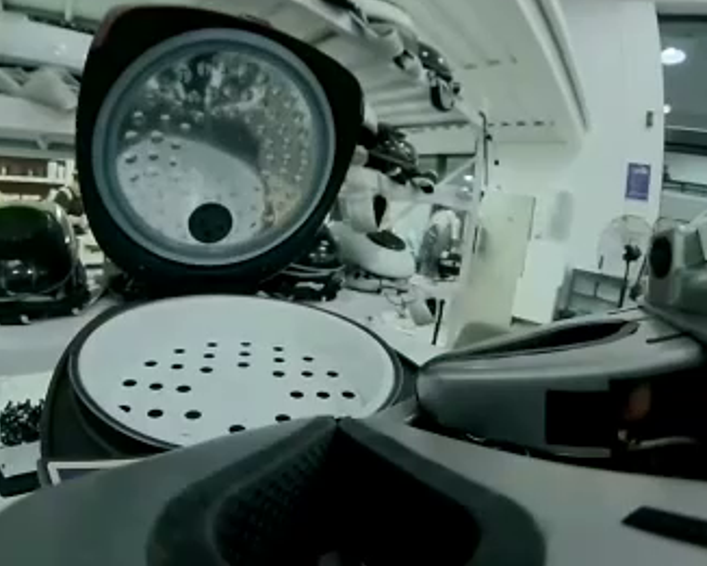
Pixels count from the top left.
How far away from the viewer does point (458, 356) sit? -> 132 mm
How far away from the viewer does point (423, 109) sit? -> 1399 mm
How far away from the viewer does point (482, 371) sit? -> 110 mm
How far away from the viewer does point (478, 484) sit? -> 66 mm
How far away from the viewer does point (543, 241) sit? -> 3878 mm
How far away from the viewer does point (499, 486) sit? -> 64 mm
